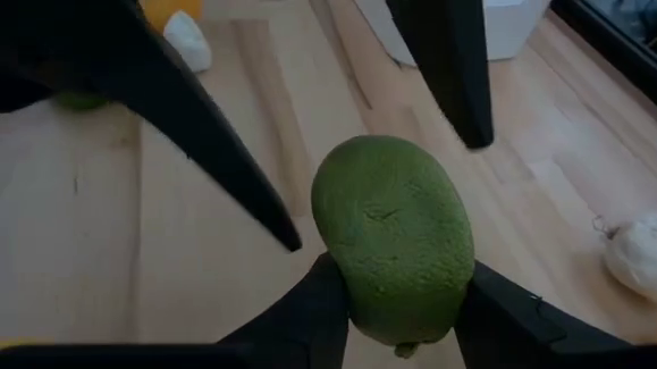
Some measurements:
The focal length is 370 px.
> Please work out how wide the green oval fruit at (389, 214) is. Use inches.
Looks like 1.3 inches.
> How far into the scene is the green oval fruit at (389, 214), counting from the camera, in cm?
Roughly 9.0 centimetres from the viewpoint.
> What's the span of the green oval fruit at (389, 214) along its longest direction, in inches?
2.2 inches.
